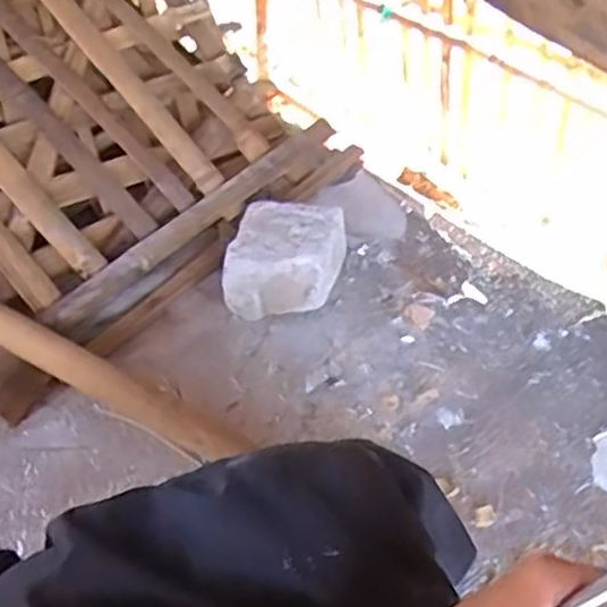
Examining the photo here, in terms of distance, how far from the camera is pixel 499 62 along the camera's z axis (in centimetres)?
164.2

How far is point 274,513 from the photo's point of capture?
52.2 centimetres

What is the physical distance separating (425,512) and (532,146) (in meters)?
1.32

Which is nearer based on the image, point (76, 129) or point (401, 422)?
point (401, 422)

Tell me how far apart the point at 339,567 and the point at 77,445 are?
1.114 feet

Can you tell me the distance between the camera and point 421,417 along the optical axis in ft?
2.53

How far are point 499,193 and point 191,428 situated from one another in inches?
54.26

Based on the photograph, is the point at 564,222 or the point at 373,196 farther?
the point at 564,222

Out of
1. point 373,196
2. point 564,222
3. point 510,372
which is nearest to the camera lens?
point 510,372

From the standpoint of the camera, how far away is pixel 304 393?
2.612ft

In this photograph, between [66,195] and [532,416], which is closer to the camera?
[532,416]

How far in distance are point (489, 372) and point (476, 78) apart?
116.2 cm

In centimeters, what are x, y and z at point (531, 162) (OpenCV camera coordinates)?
(53.7, -33.2, 180.6)

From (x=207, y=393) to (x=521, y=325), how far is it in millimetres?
350

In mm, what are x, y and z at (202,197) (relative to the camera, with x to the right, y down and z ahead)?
(-125, -131, 941)

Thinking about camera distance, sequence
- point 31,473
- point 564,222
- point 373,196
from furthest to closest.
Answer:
point 564,222, point 373,196, point 31,473

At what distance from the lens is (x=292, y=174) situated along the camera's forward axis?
3.314 ft

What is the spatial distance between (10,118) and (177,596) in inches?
25.80

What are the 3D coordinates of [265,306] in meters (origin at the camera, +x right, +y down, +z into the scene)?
(-0.042, 0.003, 0.854)

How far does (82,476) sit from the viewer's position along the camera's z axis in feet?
2.40

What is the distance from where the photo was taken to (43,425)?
777 mm

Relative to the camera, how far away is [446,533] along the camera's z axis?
0.66 m

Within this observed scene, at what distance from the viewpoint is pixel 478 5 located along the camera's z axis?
1665 mm
